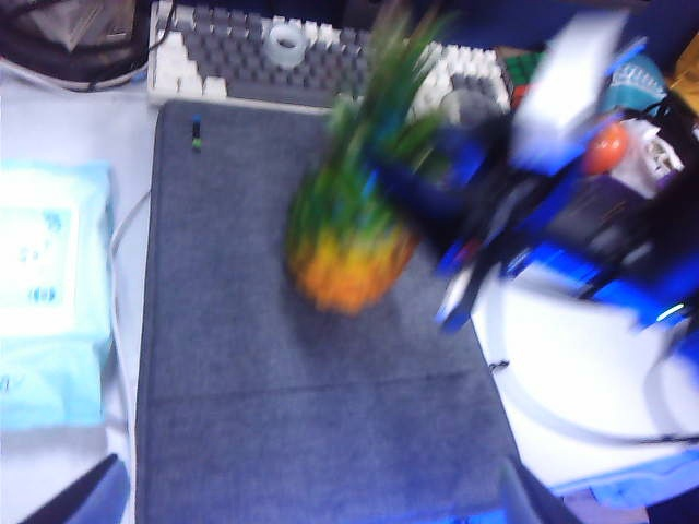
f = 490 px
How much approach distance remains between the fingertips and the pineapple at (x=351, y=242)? 251 mm
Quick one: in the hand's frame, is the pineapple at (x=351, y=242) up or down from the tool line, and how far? 79 mm down
